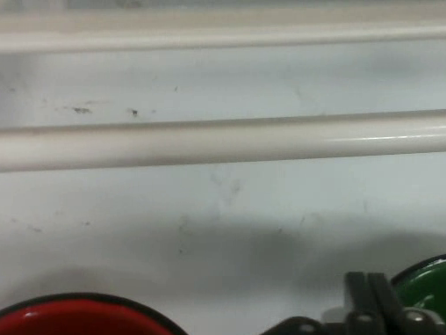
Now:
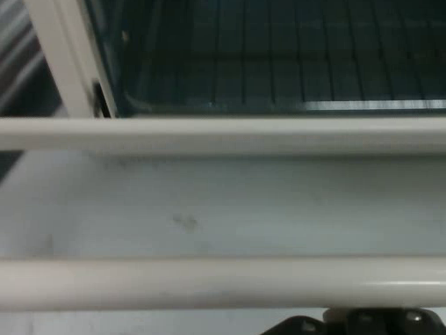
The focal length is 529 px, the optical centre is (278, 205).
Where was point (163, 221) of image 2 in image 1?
[106, 8]
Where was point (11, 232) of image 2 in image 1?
out of view
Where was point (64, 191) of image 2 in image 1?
out of view
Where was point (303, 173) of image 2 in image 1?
out of view
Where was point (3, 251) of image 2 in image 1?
out of view
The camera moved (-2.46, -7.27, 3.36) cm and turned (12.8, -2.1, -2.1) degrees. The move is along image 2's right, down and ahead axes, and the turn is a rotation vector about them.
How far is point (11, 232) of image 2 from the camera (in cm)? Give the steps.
Same point in image 1: out of view, so can't triangulate
Depth ≈ 40.2 cm
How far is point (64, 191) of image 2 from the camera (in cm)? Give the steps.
Same point in image 1: out of view, so can't triangulate
Depth ≈ 42.5 cm
